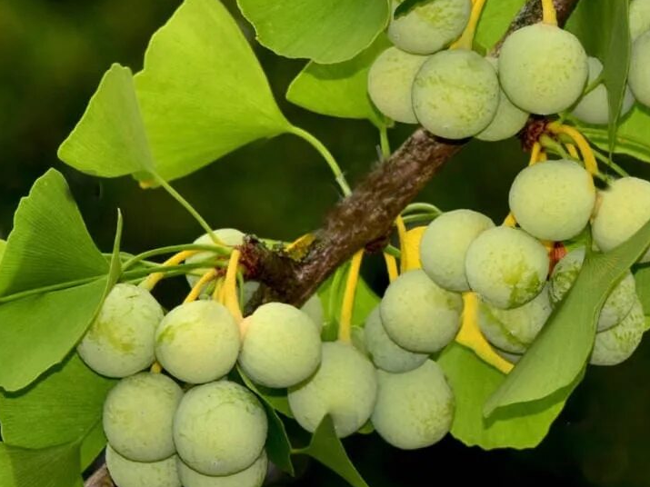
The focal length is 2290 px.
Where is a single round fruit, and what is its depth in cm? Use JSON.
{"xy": [337, 391], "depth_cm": 62.3}
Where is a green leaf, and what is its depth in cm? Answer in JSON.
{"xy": [573, 324], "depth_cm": 57.9}
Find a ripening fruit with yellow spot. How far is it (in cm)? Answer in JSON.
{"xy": [429, 14], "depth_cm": 60.0}
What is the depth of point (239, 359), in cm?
60.5
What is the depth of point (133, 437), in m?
0.602
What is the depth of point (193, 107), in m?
0.706
